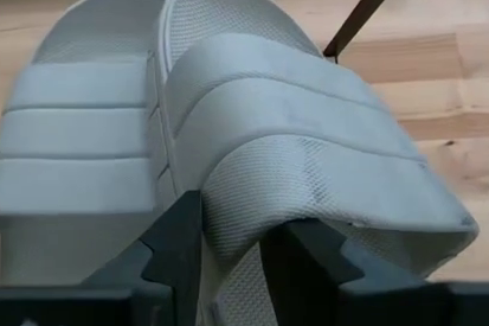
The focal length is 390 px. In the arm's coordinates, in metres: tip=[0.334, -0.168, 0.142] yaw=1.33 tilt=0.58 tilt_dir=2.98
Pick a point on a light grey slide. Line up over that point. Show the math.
Light grey slide: pixel (309, 152)
Spot straight below the gripper: (234, 207)
Error right in the image ≈ 0.018 m
Error up in the image ≈ 0.013 m
Image right, in the arm's axes = (cos(yaw), sin(yaw)) = (cos(1.33), sin(1.33)) = (0.238, 0.971)
Image up, in the arm's axes = (-sin(yaw), cos(yaw)) = (-0.971, 0.238)
Move = error right × image right + error up × image up = 0.018 × (0.238, 0.971) + 0.013 × (-0.971, 0.238) = (-0.008, 0.021) m
Target = tip + move = (0.334, -0.168) + (-0.008, 0.021) = (0.326, -0.147) m
Length of the move = √((-0.008)² + 0.021²) = 0.022 m
Lined up to begin with (within 0.02 m)? 0.022 ≥ 0.02, so no
